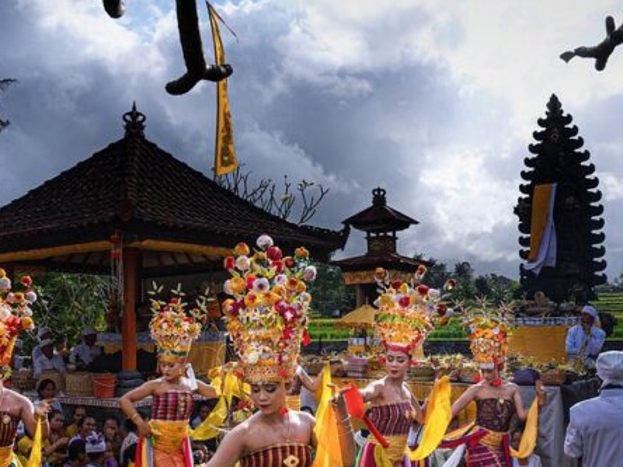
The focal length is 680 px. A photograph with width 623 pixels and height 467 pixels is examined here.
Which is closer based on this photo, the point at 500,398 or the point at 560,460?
the point at 500,398

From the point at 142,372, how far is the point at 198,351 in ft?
4.03

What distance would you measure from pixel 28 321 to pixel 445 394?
12.0 ft

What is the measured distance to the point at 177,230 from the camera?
1238 centimetres

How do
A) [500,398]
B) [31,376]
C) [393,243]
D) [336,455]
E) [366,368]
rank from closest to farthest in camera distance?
1. [336,455]
2. [500,398]
3. [366,368]
4. [31,376]
5. [393,243]

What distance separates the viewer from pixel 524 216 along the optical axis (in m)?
16.8

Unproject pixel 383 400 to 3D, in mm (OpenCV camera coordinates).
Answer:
(626, 1469, 5818)

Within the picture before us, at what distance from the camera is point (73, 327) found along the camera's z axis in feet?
83.8

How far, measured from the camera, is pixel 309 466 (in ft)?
12.3

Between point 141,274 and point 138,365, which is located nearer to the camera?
point 138,365

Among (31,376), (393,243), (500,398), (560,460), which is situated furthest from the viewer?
(393,243)

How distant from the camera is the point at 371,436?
5.51 meters

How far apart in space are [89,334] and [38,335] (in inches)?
361

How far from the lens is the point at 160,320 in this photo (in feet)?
23.7

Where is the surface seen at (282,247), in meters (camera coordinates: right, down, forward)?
(-0.63, 0.35, 14.51)

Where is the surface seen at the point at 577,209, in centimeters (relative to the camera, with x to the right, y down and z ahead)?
(615, -47, 1625)

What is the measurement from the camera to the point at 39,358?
13.6m

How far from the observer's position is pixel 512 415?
7.50 metres

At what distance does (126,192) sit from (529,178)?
1000 centimetres

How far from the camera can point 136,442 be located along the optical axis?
279 inches

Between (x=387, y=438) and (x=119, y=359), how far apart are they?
8.85 meters

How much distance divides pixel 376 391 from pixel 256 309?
94.2 inches

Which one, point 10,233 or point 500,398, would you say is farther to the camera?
point 10,233
